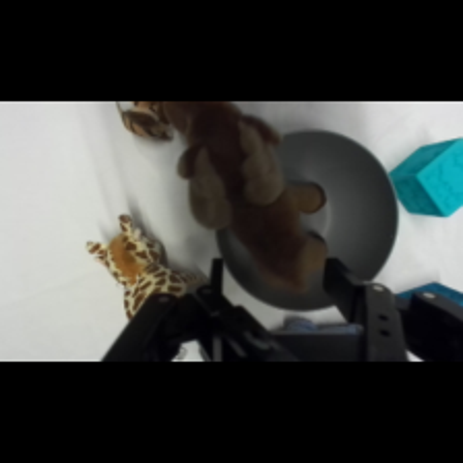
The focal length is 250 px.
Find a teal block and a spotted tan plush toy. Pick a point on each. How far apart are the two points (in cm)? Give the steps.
Teal block: at (430, 182), depth ≈ 25.1 cm
Spotted tan plush toy: at (135, 261), depth ≈ 25.0 cm
Offset in the image plane ≈ 30.7 cm
Depth offset = 25.1 - 25.0 = 0.1 cm
Total distance = sqrt(offset in the image plane^2 + depth offset^2) = sqrt(30.7^2 + 0.1^2) = 30.7 cm
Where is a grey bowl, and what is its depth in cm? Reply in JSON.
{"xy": [358, 222], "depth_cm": 28.1}
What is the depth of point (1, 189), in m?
0.289
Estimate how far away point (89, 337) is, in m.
0.321
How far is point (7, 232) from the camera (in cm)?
29.7
